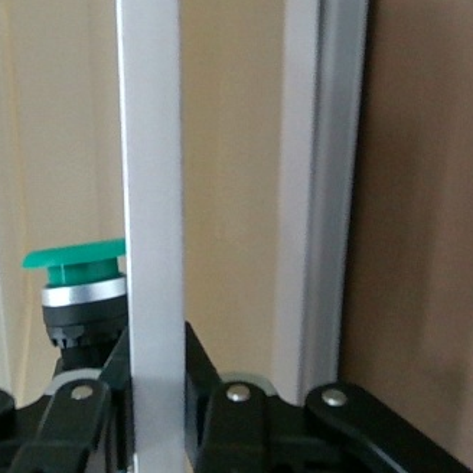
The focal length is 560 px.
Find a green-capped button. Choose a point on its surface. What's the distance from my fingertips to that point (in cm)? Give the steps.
Where the fingertips would meet: pixel (162, 370), depth ≈ 16.4 cm
Green-capped button: pixel (80, 264), depth ≈ 18.1 cm
Forward = object depth - fingertip depth = 18.1 - 16.4 = 1.7 cm
Right of the fingertips ≈ -2.8 cm
Down from the fingertips ≈ -2.8 cm
Straight-line distance = √(forward² + right² + down²) = √(1.7² + (-2.8)² + (-2.8)²) = 4.3 cm
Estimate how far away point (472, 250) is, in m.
0.16
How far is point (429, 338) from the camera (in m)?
0.18
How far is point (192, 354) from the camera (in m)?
0.13
